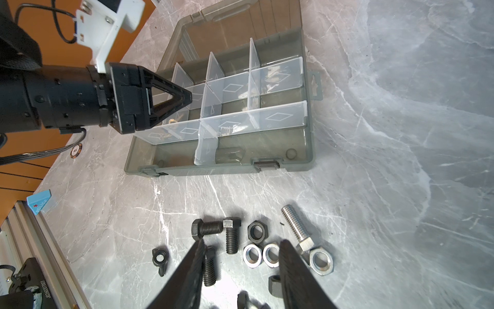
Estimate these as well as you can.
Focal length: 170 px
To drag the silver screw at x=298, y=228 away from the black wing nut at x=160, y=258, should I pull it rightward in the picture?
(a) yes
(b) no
a
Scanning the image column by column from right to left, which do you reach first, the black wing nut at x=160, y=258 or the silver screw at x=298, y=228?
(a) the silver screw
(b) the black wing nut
a
